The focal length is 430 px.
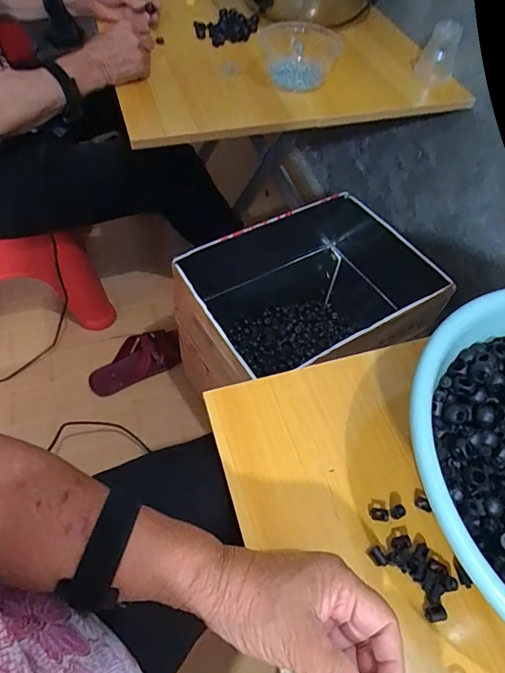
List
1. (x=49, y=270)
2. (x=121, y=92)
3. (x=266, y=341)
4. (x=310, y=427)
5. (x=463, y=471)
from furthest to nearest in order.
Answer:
1. (x=266, y=341)
2. (x=49, y=270)
3. (x=121, y=92)
4. (x=310, y=427)
5. (x=463, y=471)

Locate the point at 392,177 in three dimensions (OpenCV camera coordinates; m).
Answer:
(0.337, -0.383, 1.037)

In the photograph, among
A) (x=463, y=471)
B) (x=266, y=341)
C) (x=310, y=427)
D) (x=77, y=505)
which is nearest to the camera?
(x=77, y=505)

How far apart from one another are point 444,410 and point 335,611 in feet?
0.573

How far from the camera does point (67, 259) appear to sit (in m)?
0.914

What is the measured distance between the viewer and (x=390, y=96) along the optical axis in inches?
39.21

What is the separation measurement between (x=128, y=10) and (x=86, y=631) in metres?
1.017

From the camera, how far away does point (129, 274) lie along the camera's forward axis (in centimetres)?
108.7

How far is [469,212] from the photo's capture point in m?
0.832

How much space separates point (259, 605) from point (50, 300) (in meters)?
0.944

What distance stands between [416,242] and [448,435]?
729mm

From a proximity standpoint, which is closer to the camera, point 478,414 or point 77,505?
point 77,505

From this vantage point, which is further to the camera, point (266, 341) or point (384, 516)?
point (266, 341)

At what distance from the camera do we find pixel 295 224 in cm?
79.9

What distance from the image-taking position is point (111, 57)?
662 mm

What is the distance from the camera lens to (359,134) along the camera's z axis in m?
1.114

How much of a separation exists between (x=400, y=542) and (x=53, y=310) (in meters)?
0.941

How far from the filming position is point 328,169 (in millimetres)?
1332

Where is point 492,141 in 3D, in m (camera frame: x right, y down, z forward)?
(0.419, -0.340, 0.754)

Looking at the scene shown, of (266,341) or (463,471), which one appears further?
(266,341)

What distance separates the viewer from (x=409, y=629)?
0.314m

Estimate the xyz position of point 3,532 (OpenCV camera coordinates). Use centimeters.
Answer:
(-13.5, 10.6, 23.4)

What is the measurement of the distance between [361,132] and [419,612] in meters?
1.083
